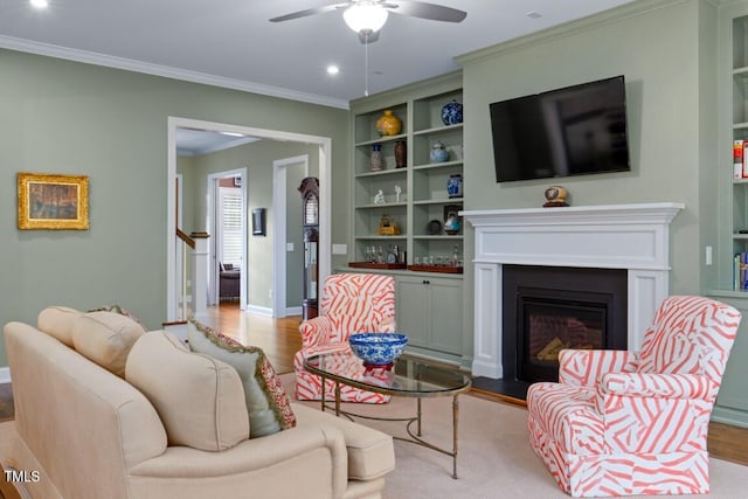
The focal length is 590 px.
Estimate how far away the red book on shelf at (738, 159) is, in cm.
385.7
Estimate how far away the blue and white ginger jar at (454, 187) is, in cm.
562.1
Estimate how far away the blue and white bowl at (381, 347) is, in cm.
309.8
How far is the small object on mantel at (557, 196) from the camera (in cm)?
437.1
